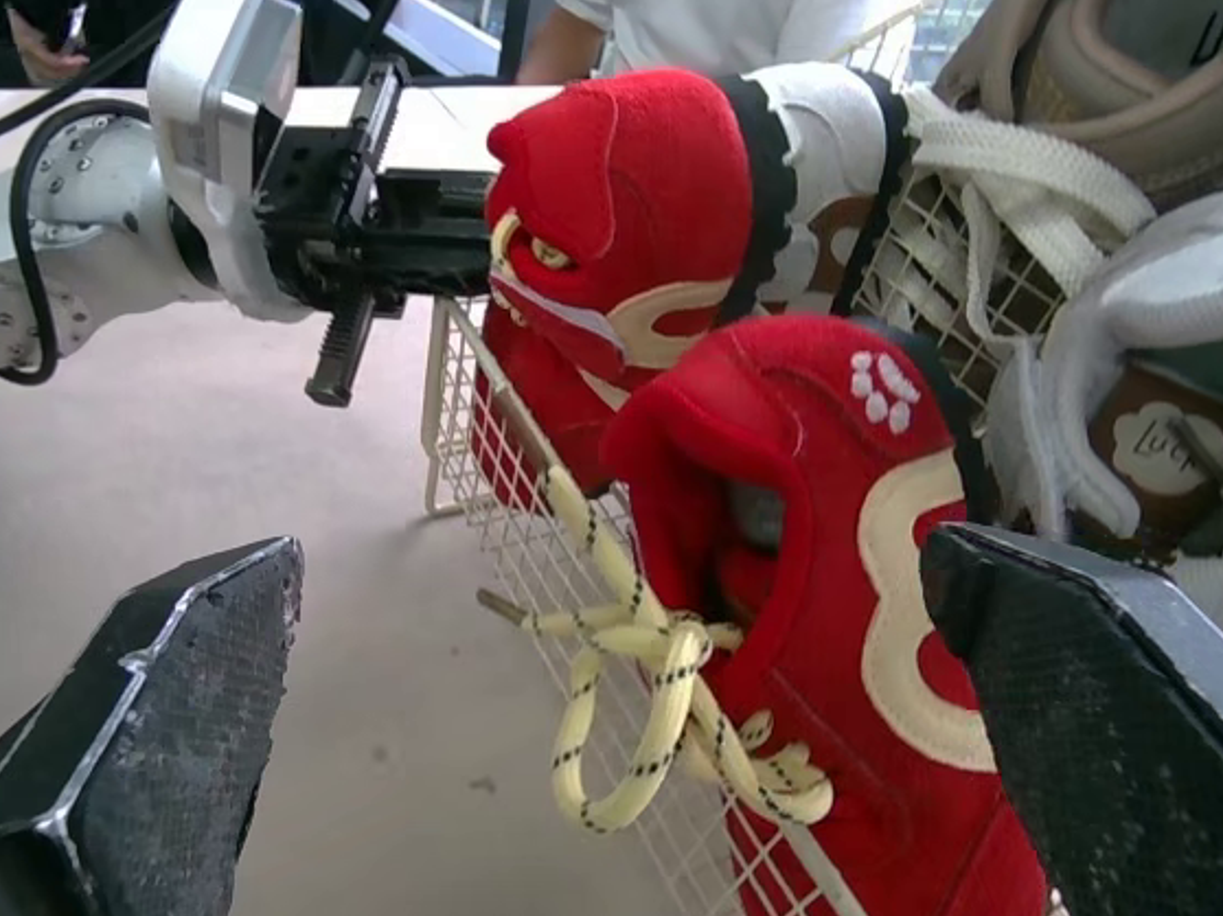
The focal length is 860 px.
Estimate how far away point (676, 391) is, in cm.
15.2
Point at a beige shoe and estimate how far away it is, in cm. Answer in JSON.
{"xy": [1103, 49], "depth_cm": 21.0}
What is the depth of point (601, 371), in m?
0.24
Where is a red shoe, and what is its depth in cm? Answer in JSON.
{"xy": [665, 202], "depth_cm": 21.3}
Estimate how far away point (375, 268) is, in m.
0.27
